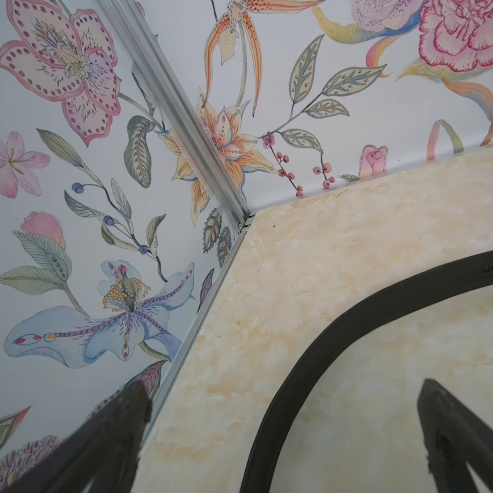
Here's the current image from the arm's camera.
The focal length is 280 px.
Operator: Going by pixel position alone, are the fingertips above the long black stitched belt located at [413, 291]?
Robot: no
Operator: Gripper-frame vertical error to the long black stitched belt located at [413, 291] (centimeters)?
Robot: down 5.8
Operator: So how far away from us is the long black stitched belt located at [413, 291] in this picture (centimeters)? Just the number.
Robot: 24.0
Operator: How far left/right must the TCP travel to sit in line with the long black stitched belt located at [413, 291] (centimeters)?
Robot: right 11.2
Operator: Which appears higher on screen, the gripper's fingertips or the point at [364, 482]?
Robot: the gripper's fingertips
